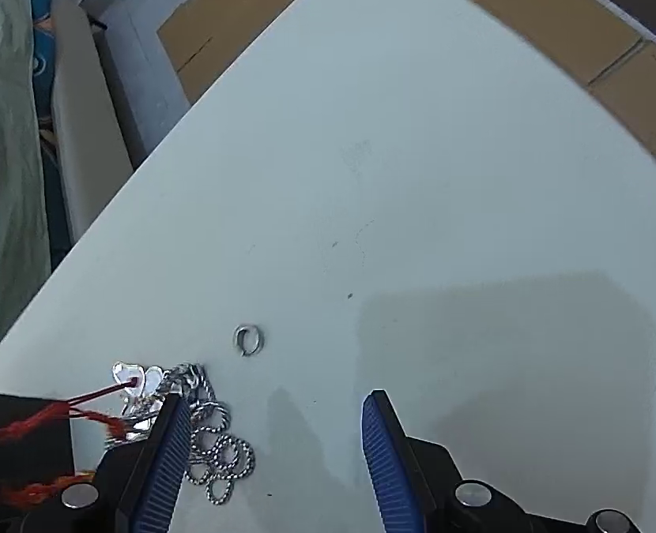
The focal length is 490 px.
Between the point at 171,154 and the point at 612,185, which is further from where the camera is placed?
the point at 171,154

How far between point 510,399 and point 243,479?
11.0 centimetres

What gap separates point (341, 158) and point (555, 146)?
85mm

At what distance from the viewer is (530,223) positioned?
148 mm

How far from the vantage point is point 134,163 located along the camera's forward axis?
995mm

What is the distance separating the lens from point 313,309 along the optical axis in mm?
185

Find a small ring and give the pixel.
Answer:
[248, 339]

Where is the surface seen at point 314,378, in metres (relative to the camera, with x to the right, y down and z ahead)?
(-0.004, 0.042, 0.178)

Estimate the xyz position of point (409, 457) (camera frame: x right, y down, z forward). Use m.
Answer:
(0.016, 0.037, 0.088)

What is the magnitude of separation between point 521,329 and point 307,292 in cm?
8.3

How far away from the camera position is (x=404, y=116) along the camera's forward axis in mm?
182

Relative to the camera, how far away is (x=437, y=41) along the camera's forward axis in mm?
180

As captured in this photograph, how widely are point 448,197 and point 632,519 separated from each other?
0.404ft

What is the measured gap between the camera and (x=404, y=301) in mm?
167

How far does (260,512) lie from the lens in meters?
0.175

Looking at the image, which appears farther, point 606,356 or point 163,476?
point 606,356

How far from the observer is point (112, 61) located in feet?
4.179

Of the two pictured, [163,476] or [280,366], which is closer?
[163,476]
